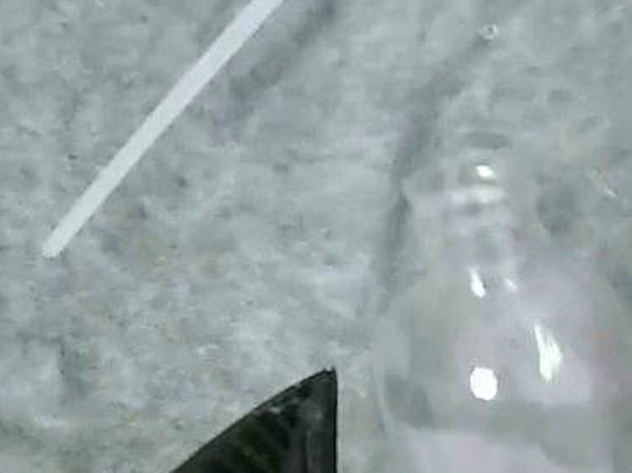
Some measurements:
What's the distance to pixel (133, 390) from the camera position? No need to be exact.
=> approximately 17 centimetres
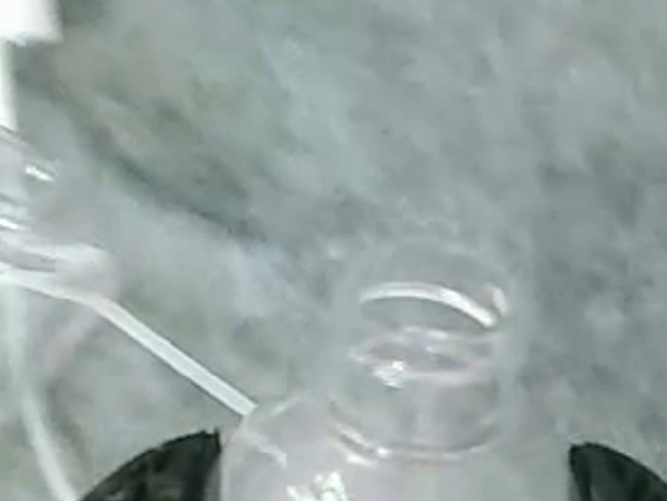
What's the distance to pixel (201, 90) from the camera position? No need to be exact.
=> approximately 20 centimetres
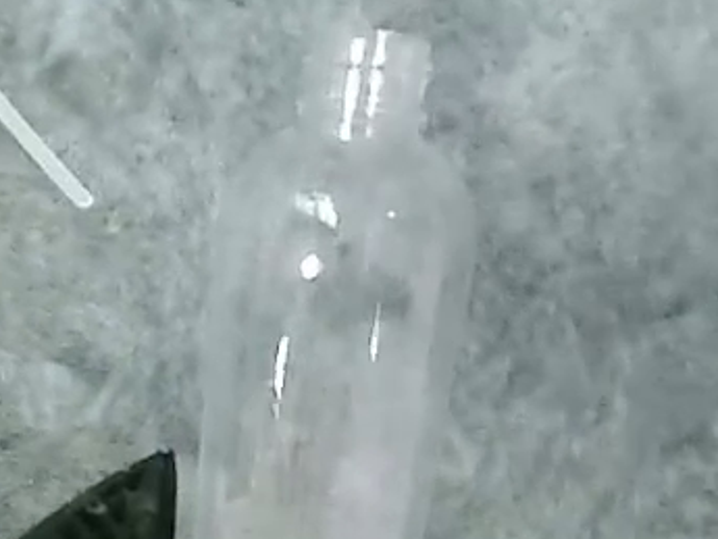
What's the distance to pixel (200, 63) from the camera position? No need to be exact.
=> approximately 17 centimetres
